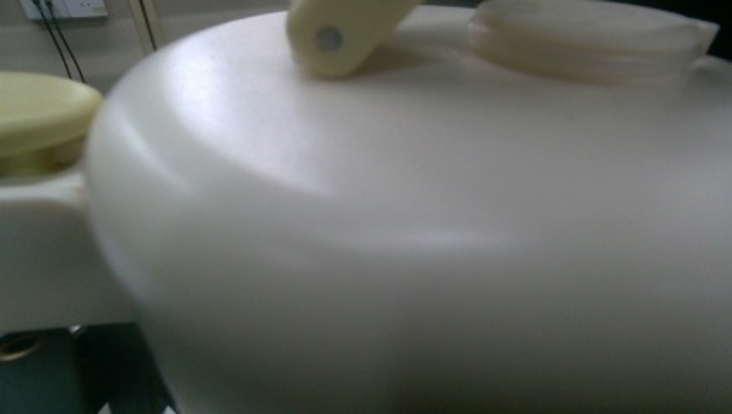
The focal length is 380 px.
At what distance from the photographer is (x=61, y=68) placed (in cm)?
101.4

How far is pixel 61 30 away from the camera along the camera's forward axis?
97.8 centimetres

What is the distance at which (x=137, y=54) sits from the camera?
1.11 meters

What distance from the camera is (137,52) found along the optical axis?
110.9 centimetres

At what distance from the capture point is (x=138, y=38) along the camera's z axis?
109.5cm

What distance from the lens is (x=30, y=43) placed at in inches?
37.66

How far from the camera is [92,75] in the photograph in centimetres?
106.6
